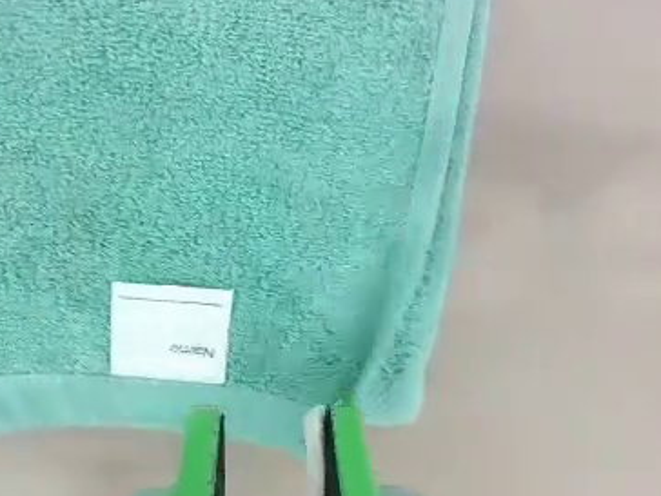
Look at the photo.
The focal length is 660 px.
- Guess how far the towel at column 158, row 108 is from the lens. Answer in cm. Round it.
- approximately 16 centimeters
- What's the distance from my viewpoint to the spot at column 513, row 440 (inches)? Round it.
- approximately 8 inches
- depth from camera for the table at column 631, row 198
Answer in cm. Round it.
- approximately 19 centimeters
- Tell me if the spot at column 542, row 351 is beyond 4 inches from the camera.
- yes
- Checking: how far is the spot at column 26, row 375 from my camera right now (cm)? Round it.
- approximately 18 centimeters
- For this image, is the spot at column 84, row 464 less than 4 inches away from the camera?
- no
